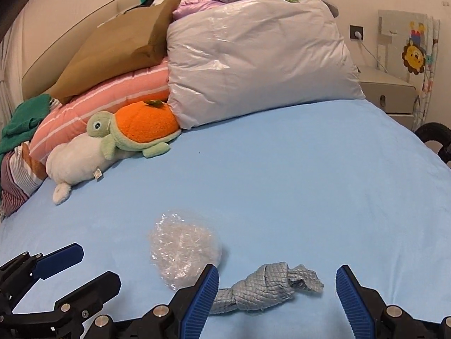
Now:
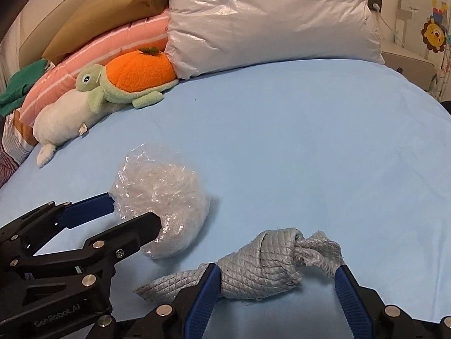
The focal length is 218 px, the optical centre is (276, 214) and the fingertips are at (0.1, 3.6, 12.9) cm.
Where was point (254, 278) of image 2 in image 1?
[262, 294]
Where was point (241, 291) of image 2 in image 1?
[252, 303]
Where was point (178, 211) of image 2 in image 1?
[197, 260]
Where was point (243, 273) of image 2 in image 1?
[254, 290]
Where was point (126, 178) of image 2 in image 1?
[161, 229]
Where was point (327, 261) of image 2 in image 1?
[309, 284]
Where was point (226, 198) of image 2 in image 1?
[234, 247]
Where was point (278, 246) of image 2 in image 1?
[278, 272]
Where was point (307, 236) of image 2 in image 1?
[293, 268]
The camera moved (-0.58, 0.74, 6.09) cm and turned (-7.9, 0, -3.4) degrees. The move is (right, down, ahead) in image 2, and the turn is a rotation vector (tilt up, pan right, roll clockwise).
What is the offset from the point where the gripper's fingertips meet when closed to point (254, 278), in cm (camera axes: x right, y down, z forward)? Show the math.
In image 1: (262, 294)
Lens distortion: too large to triangulate
Depth by eye ≈ 11.0 cm
Right of the camera ≈ -1.2 cm
Down from the camera ≈ 3.4 cm
From the fingertips = (right, down, depth) - fingertips = (-1.2, 3.4, 11.0) - (0.1, 3.6, 12.9) = (-1.3, -0.2, -1.9) cm
Between the fingers? yes
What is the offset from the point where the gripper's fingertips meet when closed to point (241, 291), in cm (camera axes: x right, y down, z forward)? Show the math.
In image 1: (252, 303)
Lens distortion: too large to triangulate
Depth by eye ≈ 11.2 cm
Right of the camera ≈ -1.9 cm
Down from the camera ≈ 4.2 cm
From the fingertips = (right, down, depth) - fingertips = (-1.9, 4.2, 11.2) - (0.1, 3.6, 12.9) = (-2.0, 0.6, -1.7) cm
Between the fingers? maybe
